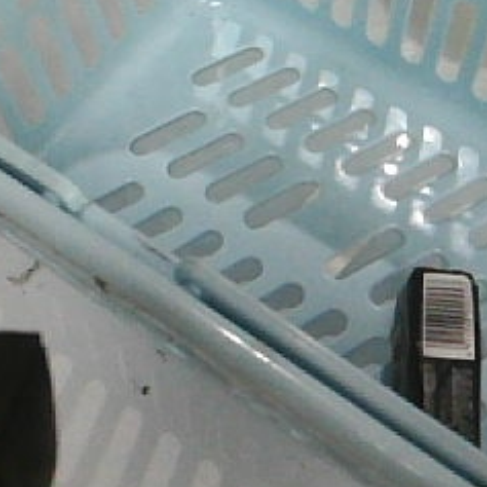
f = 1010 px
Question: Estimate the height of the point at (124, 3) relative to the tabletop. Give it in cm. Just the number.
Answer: 4.4

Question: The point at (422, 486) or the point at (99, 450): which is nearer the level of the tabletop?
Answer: point at (99, 450)

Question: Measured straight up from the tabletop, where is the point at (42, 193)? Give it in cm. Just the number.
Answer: 18.2

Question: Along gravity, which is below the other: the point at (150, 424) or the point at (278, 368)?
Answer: point at (150, 424)

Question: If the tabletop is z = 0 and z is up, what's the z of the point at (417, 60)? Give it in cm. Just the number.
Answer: 3.3

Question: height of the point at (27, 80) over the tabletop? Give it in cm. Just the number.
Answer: 5.6

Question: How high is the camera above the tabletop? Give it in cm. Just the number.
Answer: 41.2

